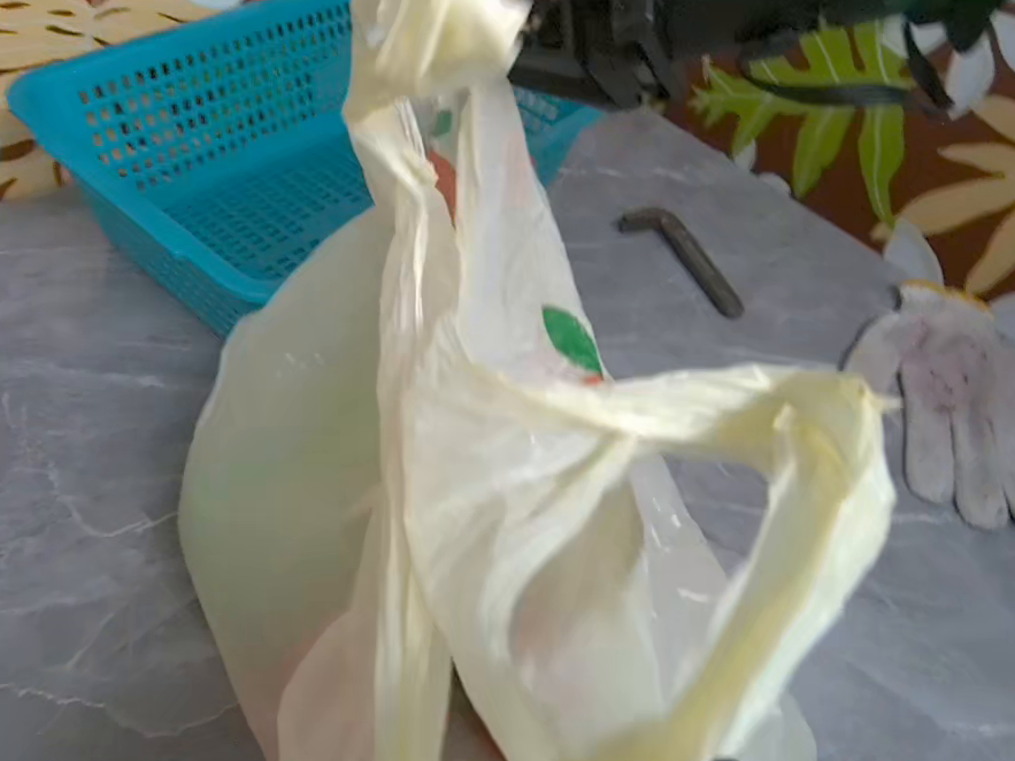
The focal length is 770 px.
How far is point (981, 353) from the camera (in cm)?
57.7
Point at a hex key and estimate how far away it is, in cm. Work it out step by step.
Location: (686, 254)
Edges: (632, 209), (743, 302)
Size in the image = sqrt((743 - 632)^2 + (302 - 209)^2) = 145 px
Physical size: about 11.9 cm
Distance = focal length * physical size / size in the image = 770 * 11.9 / 145 = 63.2 cm
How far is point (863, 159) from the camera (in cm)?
71.7
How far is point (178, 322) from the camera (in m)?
0.51
